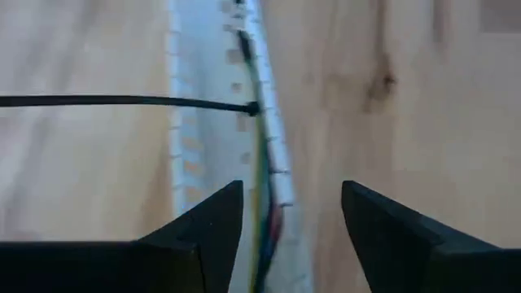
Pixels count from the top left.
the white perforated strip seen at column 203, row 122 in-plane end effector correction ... left 4.4 centimetres and up 1.8 centimetres
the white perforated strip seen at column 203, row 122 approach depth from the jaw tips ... 5.1 centimetres
